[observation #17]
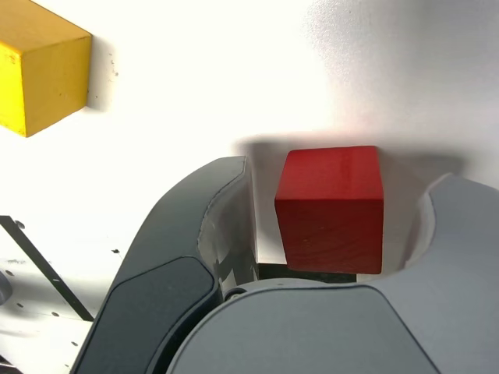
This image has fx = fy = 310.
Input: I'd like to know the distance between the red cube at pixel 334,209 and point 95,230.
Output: 19.0 cm.
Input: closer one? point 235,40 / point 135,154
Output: Point 235,40.
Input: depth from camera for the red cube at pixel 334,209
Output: 11.4 cm.
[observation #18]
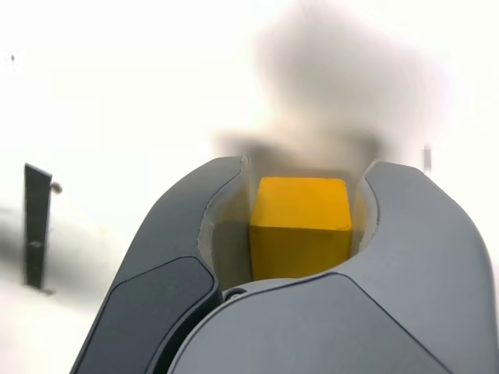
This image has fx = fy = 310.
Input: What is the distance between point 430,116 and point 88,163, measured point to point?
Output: 20.2 cm.
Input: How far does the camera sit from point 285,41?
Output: 14.1 cm.
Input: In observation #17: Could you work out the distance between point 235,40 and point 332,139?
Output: 6.1 cm.
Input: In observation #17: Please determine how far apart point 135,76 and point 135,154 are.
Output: 4.6 cm.
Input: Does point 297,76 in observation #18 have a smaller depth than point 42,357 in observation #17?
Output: Yep.
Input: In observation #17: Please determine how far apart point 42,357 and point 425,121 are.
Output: 57.8 cm.
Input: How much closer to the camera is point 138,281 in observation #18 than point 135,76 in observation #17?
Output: 7.6 cm.
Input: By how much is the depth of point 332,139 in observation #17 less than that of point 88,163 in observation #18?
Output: 5.9 cm.
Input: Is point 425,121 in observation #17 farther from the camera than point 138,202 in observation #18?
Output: Nope.
